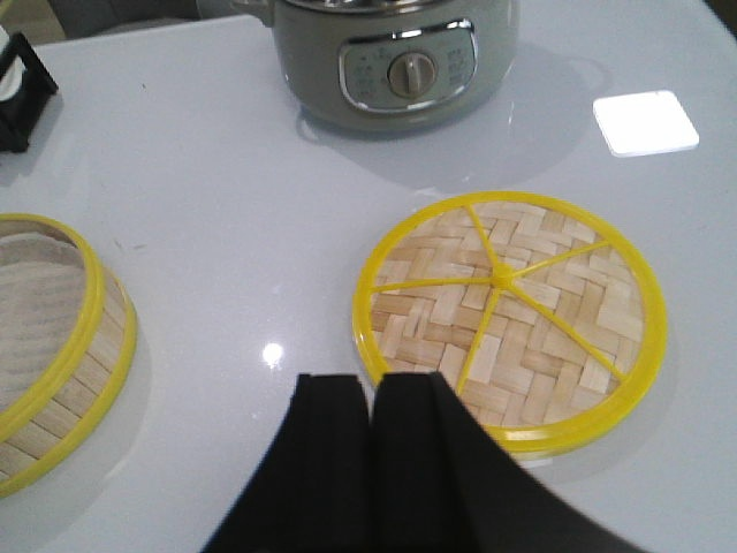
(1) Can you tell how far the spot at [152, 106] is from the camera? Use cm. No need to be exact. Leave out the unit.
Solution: 66
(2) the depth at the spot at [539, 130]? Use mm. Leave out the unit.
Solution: 550
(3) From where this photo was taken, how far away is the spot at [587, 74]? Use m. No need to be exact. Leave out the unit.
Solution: 0.59
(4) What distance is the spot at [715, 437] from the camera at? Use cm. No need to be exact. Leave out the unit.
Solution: 36
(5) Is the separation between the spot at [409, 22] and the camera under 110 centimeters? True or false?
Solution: True
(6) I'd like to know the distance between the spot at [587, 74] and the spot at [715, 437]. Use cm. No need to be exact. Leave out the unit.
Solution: 38
